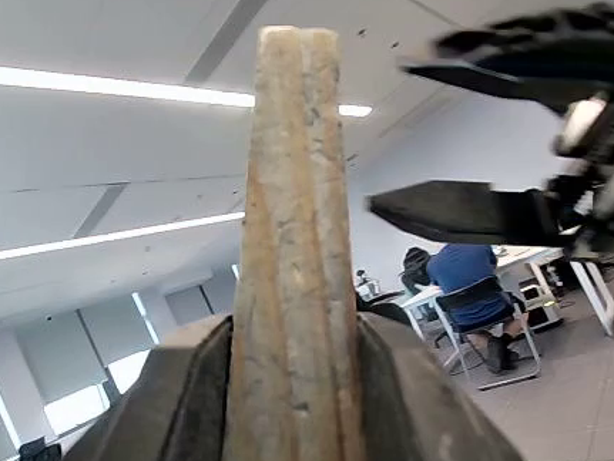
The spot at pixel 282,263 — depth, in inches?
3.6 inches, roughly.
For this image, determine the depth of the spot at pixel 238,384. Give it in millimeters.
It's roughly 81 millimeters from the lens.
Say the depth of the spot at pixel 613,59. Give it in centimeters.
It's 13.8 centimeters away.
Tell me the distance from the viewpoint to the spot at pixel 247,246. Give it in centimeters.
Its depth is about 9.2 centimeters.
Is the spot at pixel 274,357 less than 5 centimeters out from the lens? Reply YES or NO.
NO
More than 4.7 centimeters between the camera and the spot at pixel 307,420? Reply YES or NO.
YES
